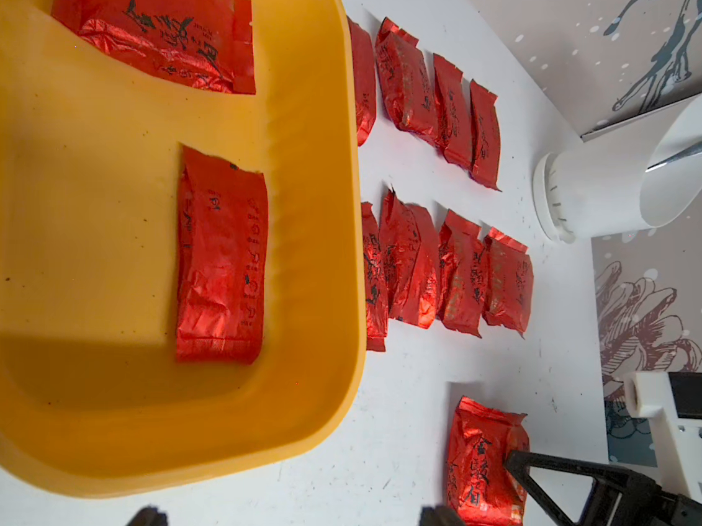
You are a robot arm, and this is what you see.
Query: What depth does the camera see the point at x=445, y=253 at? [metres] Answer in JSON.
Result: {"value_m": 0.382}
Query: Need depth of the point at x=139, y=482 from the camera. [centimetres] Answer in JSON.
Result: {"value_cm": 12.1}
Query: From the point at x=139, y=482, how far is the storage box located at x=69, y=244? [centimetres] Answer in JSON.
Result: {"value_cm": 10.5}
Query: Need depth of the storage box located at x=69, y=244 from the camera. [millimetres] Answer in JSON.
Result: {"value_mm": 170}
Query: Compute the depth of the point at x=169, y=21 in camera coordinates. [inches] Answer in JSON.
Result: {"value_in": 8.0}
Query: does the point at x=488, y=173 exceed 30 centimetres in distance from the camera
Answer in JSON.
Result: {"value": true}
